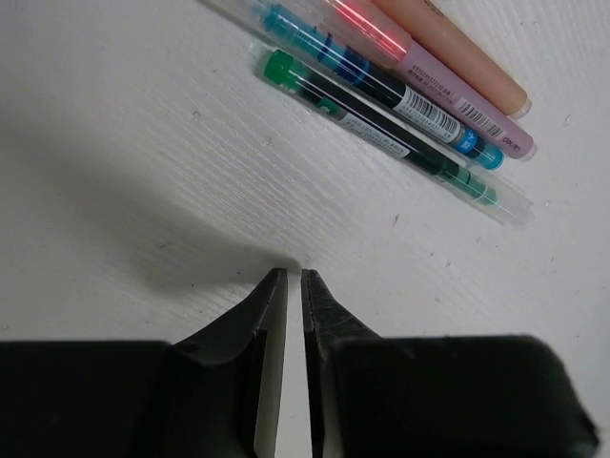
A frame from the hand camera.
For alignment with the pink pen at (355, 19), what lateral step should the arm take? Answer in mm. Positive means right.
20
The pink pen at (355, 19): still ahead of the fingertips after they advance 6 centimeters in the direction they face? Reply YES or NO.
NO
